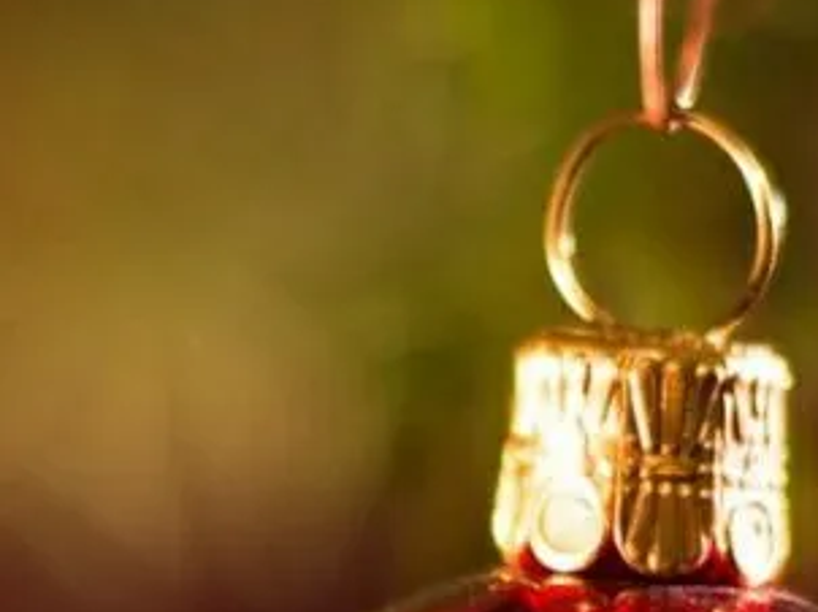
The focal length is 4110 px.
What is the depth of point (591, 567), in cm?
23.8
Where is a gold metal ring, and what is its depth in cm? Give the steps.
Position in the image: (675, 125)
Edges: (545, 220), (784, 209)
Span in pixels = √((784 − 545)² + (220 − 209)²) = 239 px
Actual span ≈ 1.4 cm
Depth = focal length × actual span / span in pixels = 4110 × 1.4 / 239 = 24.1 cm
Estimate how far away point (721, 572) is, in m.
0.241
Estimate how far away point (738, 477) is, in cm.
24.2
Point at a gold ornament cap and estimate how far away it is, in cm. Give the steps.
Position in the image: (646, 459)
Edges: (505, 453), (786, 464)
Span in pixels = √((786 − 505)² + (464 − 453)²) = 281 px
Actual span ≈ 1.6 cm
Depth = focal length × actual span / span in pixels = 4110 × 1.6 / 281 = 23.4 cm
